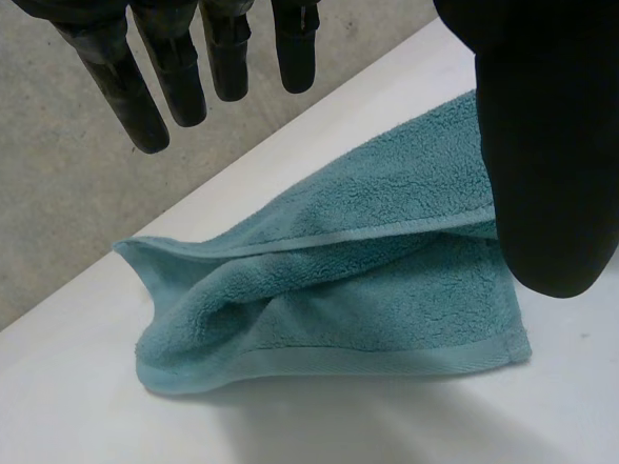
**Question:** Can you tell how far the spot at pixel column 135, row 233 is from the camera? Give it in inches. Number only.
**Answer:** 24.4

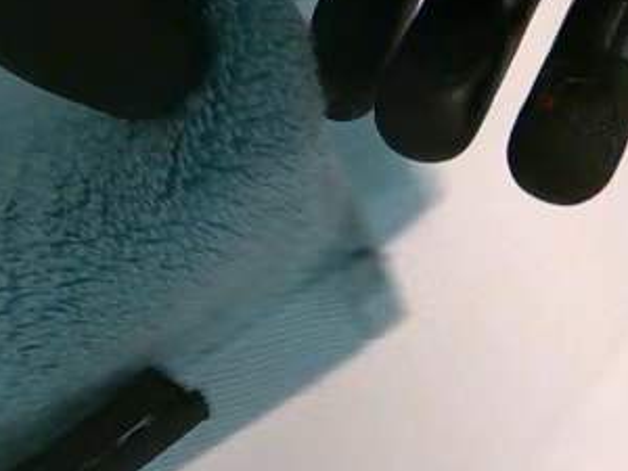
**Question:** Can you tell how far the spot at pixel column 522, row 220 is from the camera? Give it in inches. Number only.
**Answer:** 14.6

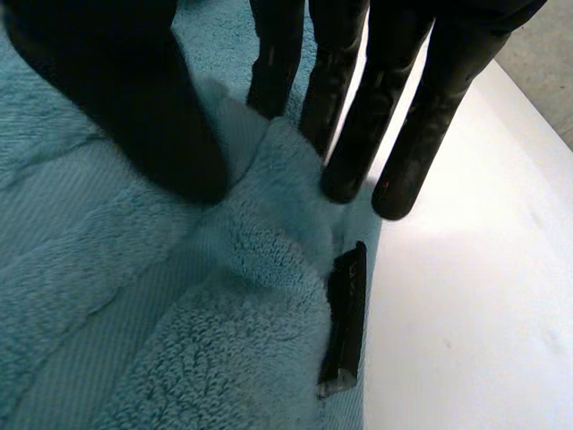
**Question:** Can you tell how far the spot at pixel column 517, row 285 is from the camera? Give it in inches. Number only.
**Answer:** 8.5

